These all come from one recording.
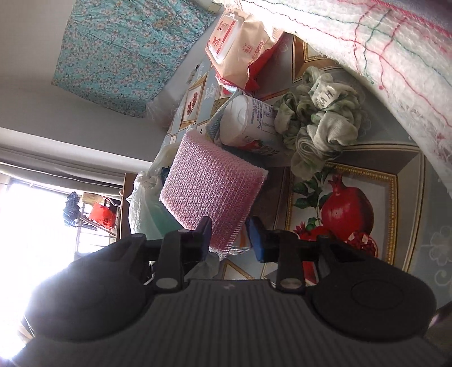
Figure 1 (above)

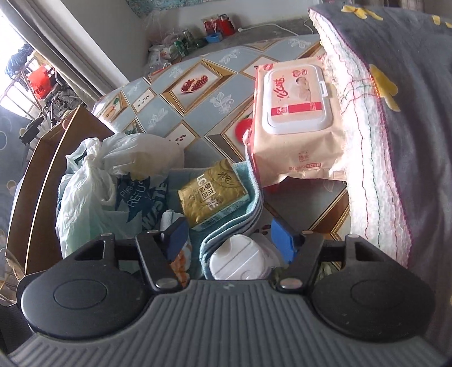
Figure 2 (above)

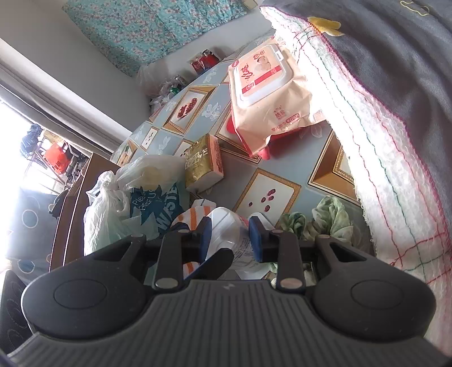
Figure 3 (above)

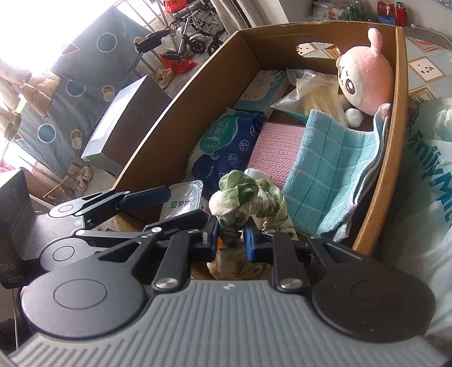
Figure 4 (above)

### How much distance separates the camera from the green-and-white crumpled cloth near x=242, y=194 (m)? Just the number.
0.13

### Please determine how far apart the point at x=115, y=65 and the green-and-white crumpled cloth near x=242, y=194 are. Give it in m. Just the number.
2.42

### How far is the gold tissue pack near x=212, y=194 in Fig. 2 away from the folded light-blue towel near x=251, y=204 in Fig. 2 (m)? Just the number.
0.05

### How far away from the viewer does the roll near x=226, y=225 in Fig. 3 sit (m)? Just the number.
0.13

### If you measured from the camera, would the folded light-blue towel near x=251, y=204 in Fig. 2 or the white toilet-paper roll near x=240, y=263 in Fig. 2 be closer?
white toilet-paper roll

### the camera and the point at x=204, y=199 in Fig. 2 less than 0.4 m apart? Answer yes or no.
Yes.

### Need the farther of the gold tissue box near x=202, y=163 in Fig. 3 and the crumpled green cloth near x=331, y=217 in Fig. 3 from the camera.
gold tissue box

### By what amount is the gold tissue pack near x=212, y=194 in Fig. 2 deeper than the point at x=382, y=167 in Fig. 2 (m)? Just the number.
0.08

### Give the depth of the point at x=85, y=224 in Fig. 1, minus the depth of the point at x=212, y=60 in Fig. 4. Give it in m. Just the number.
1.95

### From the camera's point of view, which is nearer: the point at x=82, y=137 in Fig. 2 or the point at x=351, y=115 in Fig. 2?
point at x=351, y=115 in Fig. 2

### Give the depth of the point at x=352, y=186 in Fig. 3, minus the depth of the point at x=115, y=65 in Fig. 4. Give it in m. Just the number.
-1.67

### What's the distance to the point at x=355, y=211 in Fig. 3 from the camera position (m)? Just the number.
0.16

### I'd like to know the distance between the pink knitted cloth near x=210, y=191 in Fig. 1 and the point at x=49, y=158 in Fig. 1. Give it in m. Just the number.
2.11

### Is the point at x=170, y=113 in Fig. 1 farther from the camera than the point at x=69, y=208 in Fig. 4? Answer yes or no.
Yes.

